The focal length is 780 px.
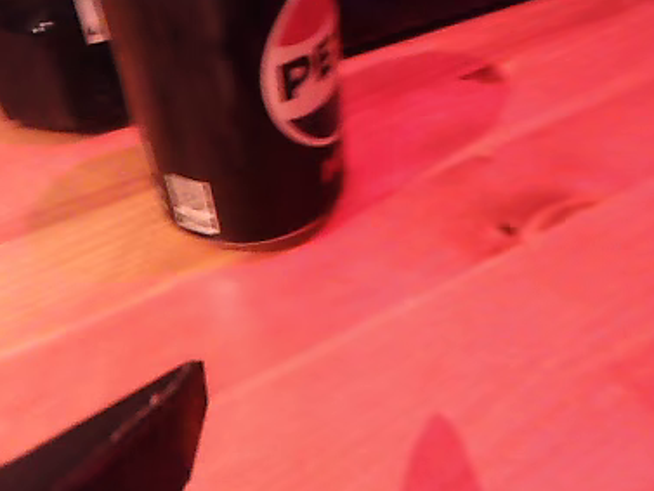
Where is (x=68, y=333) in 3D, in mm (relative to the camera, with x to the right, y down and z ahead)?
(-75, 26, 241)

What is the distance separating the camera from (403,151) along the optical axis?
292 mm

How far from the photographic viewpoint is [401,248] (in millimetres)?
256

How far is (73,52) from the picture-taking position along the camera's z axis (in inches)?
11.16

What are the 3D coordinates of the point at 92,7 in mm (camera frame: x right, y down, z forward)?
(-80, -82, 277)

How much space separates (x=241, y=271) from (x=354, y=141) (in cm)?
7.5

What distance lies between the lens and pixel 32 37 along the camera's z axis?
278 millimetres

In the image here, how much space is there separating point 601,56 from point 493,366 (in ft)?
0.580

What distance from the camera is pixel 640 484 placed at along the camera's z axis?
0.627ft

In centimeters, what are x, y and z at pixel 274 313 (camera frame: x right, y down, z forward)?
(-1.5, 2.0, 24.0)

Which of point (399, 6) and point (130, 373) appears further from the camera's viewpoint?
point (399, 6)

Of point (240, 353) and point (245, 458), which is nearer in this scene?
point (245, 458)

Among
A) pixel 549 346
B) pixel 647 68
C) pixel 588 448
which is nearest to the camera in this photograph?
pixel 588 448

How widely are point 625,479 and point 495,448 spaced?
0.033 m

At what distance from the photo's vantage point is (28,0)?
270 mm

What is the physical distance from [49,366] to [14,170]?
0.313 feet

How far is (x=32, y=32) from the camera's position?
0.276 metres

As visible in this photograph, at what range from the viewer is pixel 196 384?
13.4cm

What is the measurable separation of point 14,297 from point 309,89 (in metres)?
0.112

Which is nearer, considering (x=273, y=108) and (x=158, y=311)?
(x=273, y=108)

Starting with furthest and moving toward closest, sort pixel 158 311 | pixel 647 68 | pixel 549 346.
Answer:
1. pixel 647 68
2. pixel 158 311
3. pixel 549 346

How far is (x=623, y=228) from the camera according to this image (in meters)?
0.255

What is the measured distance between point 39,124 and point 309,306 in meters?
0.138
